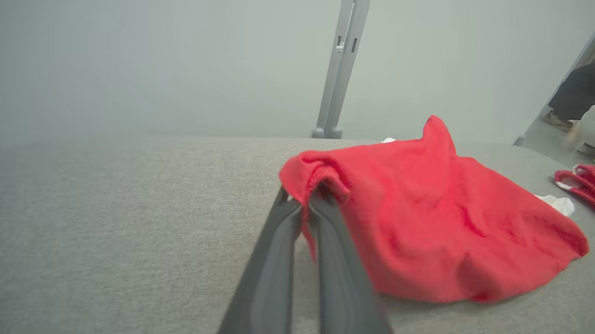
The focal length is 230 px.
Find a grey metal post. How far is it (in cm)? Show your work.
Pixel: (341, 70)
Edge pixels: (328, 66), (352, 71)
Size in pixels = sqrt((352 - 328)^2 + (71 - 66)^2) = 25 px
Actual size ≈ 7.0 cm
Distance from the camera = focal length * actual size / size in pixels = 230 * 7.0 / 25 = 64.4 cm
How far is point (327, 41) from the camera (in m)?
0.569
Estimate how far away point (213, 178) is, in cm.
25.4
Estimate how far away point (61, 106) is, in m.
0.497
